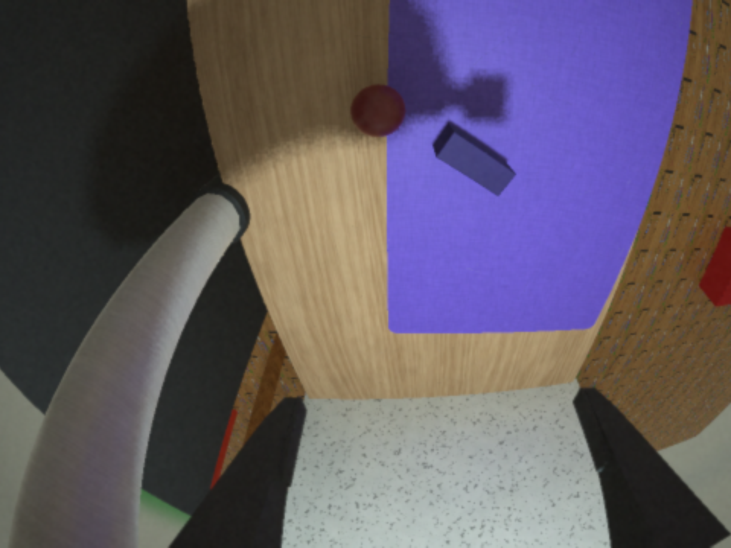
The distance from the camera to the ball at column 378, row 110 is 11.6 inches.
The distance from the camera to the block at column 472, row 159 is 12.7 inches.
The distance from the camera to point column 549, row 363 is 23.1 inches.
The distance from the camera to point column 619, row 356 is 70.7 inches.
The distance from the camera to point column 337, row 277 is 19.5 inches.
